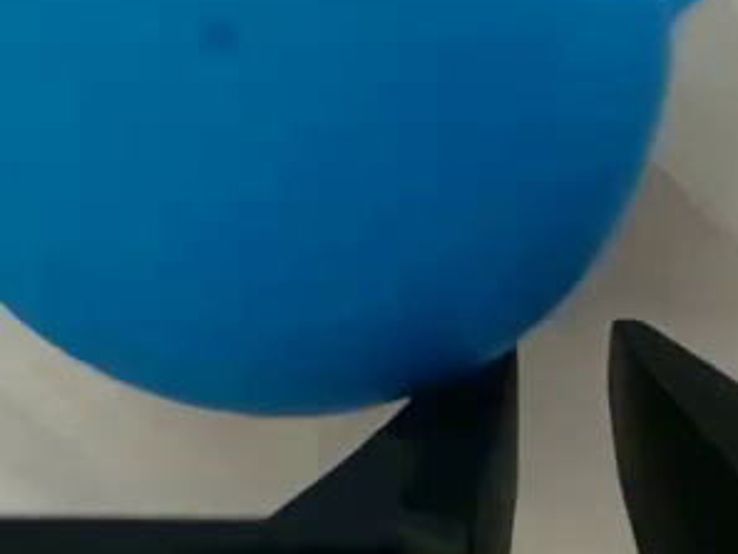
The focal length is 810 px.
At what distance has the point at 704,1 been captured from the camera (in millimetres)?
101

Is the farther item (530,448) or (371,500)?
(530,448)

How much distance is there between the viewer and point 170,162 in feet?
0.241

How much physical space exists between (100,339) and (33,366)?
0.063 m

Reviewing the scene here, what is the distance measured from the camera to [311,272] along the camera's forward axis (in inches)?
2.94

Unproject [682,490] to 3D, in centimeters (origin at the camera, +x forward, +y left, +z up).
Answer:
(7.5, -3.0, -2.0)

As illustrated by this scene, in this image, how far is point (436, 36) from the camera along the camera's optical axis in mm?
67

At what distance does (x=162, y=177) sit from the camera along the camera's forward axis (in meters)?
0.074

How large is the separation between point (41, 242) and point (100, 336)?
0.40 inches

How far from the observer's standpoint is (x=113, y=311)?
3.11 inches

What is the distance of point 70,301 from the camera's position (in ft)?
0.261

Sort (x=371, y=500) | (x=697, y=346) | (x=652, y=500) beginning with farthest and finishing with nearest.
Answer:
(x=697, y=346) > (x=652, y=500) > (x=371, y=500)

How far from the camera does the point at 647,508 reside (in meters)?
0.086

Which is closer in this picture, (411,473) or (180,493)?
(411,473)

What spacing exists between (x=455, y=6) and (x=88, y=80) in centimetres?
3.2

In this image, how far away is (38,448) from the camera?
0.465 ft

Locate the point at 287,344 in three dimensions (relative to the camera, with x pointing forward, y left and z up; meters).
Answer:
(0.078, 0.007, -0.006)

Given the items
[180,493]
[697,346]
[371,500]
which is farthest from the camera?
[180,493]

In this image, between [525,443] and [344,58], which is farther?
[525,443]

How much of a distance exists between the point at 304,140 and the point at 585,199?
2.6cm

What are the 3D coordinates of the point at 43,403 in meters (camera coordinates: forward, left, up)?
(0.139, 0.051, -0.020)
